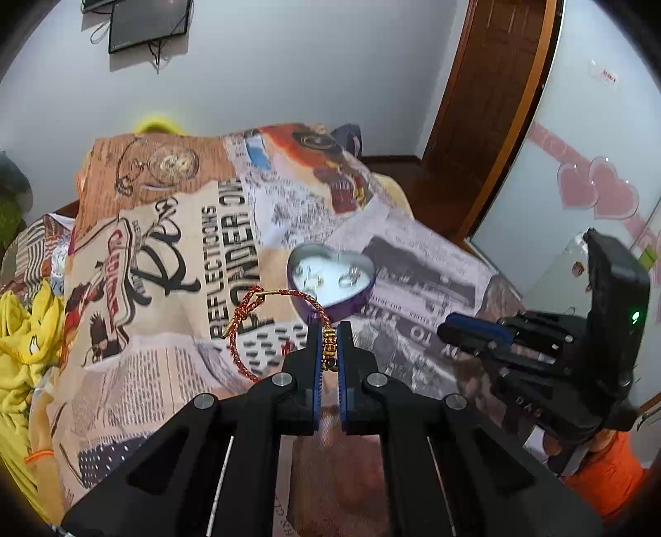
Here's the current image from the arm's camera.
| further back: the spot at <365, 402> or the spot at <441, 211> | The spot at <441, 211> |
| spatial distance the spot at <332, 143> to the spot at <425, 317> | 64 cm |
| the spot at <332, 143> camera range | 73 cm |
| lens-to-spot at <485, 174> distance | 158 cm |
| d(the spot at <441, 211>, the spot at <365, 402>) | 185 cm |
